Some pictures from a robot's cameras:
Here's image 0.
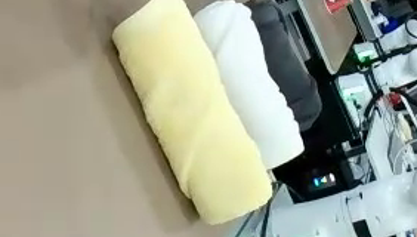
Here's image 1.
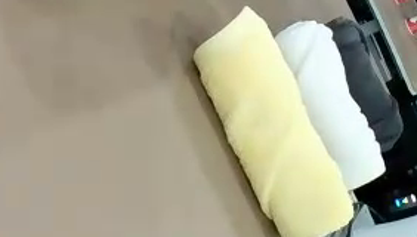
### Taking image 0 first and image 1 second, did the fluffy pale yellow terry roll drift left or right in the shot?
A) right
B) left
A

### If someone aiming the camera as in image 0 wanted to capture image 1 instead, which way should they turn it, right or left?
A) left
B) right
A

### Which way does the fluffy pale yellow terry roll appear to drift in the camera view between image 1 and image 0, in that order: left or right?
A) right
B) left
B

